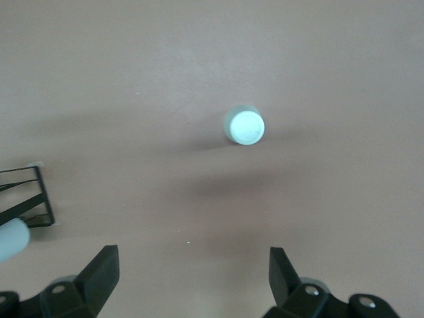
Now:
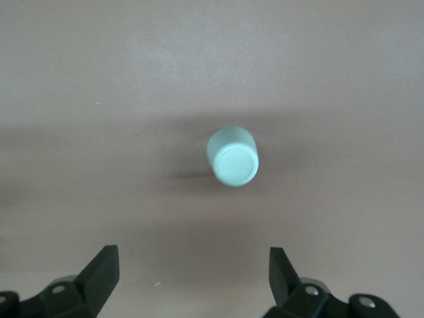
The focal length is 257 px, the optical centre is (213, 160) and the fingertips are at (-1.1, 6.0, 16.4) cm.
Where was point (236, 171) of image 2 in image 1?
[248, 132]
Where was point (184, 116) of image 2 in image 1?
[204, 98]
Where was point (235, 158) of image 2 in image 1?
[246, 121]
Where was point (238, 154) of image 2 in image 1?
[248, 118]
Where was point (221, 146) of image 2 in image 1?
[235, 114]
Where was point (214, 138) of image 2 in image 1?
[229, 113]
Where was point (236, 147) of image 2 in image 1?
[246, 114]
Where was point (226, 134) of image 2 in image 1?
[238, 108]
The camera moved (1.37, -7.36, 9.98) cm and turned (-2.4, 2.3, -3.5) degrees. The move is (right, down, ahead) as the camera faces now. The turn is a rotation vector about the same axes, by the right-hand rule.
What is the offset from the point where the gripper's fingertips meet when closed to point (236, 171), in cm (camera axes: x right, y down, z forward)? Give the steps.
Same point in image 1: (248, 132)
Lens distortion: small
With the camera's turn undone = (248, 132) rotated by (2.4, -2.3, 3.5) degrees = (240, 123)
Parallax in y = 123 - 171 = -48 px
Pixels from centre = 123 - 160 = -37 px
Depth = (focal length × move down - pixels from centre × move ahead) / parallax = (257 × (-7.36) - (-37) × 9.98) / (-48) = (-1891.52 - (-369.26)) / (-48) = -1522.26 / (-48) = 31.7 cm
Right of the camera = (x - centre x) × depth / focal length = (236 - 213) × 31.7 / 257 = 2.8 cm
Down from the camera = (y - centre y) × depth / focal length = (171 - 160) × 31.7 / 257 = 1.4 cm
From the fingertips = (right, down, depth) - fingertips = (2.8, 1.4, 31.7) - (-1.1, 6.0, 16.4) = (3.9, -4.6, 15.3) cm
If I closed now, would that point be between the fingertips? no
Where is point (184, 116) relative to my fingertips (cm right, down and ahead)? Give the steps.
Same point in image 1: (204, 98)
Lens distortion: small
With the camera's turn undone = (204, 98) rotated by (2.4, -2.3, 3.5) degrees = (198, 86)
Parallax in y = 86 - 116 = -30 px
Pixels from centre = 86 - 160 = -74 px
Depth = (focal length × move down - pixels from centre × move ahead) / parallax = (257 × (-7.36) - (-74) × 9.98) / (-30) = (-1891.52 - (-738.52)) / (-30) = -1153 / (-30) = 38.4 cm
Right of the camera = (x - centre x) × depth / focal length = (184 - 213) × 38.4 / 257 = -4.3 cm
Down from the camera = (y - centre y) × depth / focal length = (116 - 160) × 38.4 / 257 = -6.6 cm
From the fingertips = (right, down, depth) - fingertips = (-4.3, -6.6, 38.4) - (-1.1, 6.0, 16.4) = (-3.2, -12.6, 22.0) cm
If I closed now, would that point be between the fingertips? no
